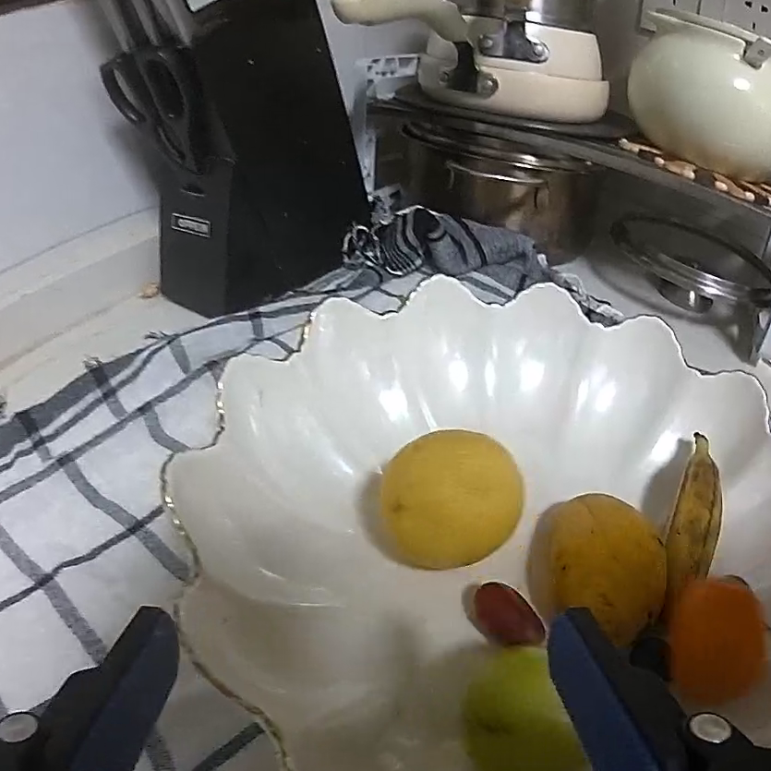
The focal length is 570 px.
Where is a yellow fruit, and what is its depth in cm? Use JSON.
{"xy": [453, 487], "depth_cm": 20.7}
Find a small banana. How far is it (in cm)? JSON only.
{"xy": [694, 521], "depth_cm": 21.9}
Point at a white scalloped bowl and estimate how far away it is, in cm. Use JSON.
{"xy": [351, 650], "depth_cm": 20.8}
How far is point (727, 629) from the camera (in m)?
0.164
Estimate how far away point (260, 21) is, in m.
0.266
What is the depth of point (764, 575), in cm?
21.2
